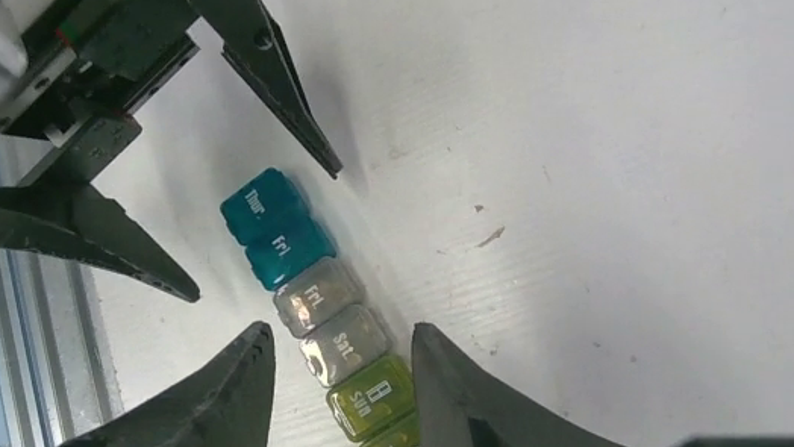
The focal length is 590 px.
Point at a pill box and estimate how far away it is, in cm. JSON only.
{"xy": [325, 315], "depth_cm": 29.2}
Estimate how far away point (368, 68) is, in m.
0.33
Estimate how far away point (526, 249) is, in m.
0.29
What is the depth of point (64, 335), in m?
0.37
